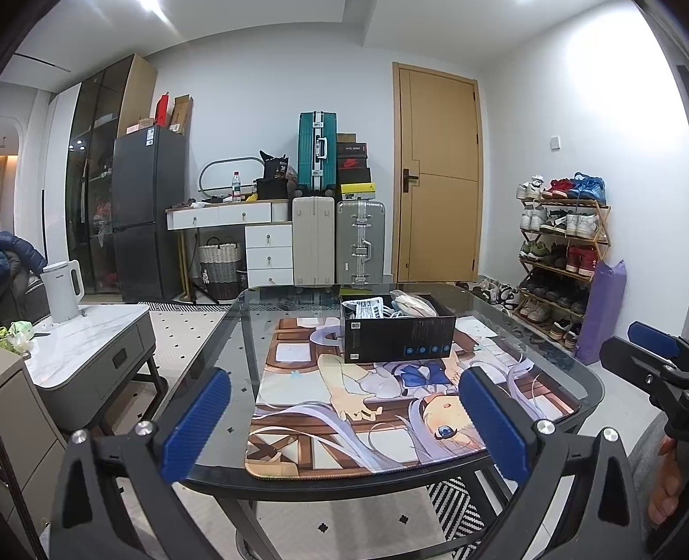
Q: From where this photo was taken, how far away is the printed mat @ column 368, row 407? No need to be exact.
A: 30 cm
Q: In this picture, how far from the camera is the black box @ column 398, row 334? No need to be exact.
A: 40 cm
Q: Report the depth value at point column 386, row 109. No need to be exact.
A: 213 cm
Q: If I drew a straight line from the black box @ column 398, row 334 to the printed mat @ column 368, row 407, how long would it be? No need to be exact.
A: 13 cm
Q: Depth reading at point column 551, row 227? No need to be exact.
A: 128 cm
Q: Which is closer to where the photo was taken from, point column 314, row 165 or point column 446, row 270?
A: point column 314, row 165
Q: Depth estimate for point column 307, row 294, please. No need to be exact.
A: 76 cm
